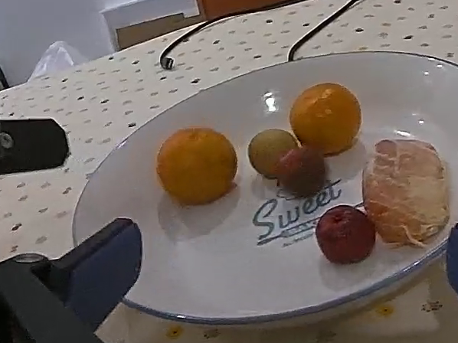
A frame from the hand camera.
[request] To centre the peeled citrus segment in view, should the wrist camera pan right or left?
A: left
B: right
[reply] B
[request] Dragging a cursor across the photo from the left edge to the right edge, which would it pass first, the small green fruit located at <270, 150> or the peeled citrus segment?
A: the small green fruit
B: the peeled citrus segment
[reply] A
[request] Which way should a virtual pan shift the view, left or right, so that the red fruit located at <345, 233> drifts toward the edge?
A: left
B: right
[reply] A
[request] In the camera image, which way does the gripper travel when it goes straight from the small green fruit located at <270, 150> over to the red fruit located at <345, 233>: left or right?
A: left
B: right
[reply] B
